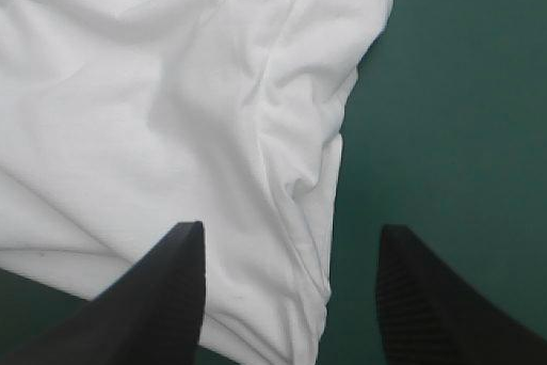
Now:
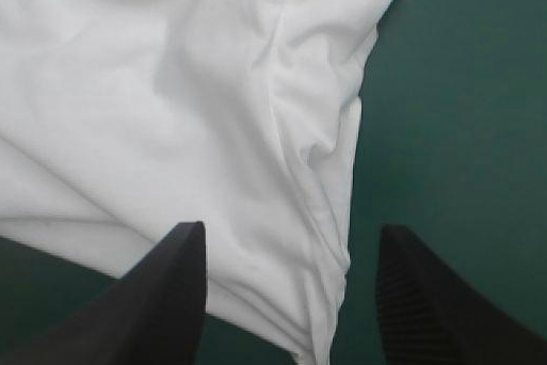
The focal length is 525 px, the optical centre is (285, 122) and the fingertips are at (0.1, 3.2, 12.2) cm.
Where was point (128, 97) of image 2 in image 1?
[124, 131]
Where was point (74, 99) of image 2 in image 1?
[72, 133]
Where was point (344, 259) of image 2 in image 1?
[325, 289]
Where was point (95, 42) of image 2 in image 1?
[94, 78]
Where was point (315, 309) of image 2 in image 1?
[297, 338]
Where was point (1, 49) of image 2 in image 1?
[3, 84]
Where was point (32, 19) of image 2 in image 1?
[33, 56]
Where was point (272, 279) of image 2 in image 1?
[257, 308]
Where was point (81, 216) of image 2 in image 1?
[77, 247]
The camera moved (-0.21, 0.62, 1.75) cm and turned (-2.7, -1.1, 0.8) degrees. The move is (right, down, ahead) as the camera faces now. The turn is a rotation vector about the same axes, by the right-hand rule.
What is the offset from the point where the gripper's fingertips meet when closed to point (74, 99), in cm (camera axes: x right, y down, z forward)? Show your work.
Same point in image 1: (72, 133)
Lens distortion: small
Corrected for the turn = (72, 133) rotated by (2.7, 1.1, -0.8) degrees = (84, 111)
Shift in y = 111 - 99 = 12 px
Pixels from centre = 111 - 122 = -11 px
Depth = (focal length * move down - pixels from centre * move ahead) / shift = (525 * 0.62 - (-11) * 1.75) / 12 = (325.5 - (-19.25)) / 12 = 344.75 / 12 = 28.7 cm
Right of the camera = (x - centre x) * depth / focal length = (74 - 285) * 28.7 / 525 = -11.5 cm
Down from the camera = (y - centre y) * depth / focal length = (99 - 122) * 28.7 / 525 = -1.3 cm
From the fingertips = (right, down, depth) - fingertips = (-11.5, -1.3, 28.7) - (0.1, 3.2, 12.2) = (-11.6, -4.5, 16.5) cm
Between the fingers? no
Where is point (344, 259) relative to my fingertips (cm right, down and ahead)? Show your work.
Same point in image 1: (325, 289)
Lens distortion: small
Corrected for the turn = (325, 289) rotated by (2.7, 1.1, -0.8) degrees = (337, 262)
Shift in x = 337 - 344 = -7 px, too small to triangulate
Estimated depth: about 28.5 cm
Right of the camera = (x - centre x) * depth / focal length = (344 - 285) * 28.5 / 525 = 3.2 cm
Down from the camera = (y - centre y) * depth / focal length = (259 - 122) * 28.5 / 525 = 7.4 cm
From the fingertips = (right, down, depth) - fingertips = (3.2, 7.4, 28.5) - (0.1, 3.2, 12.2) = (3.1, 4.2, 16.3) cm
Between the fingers? no
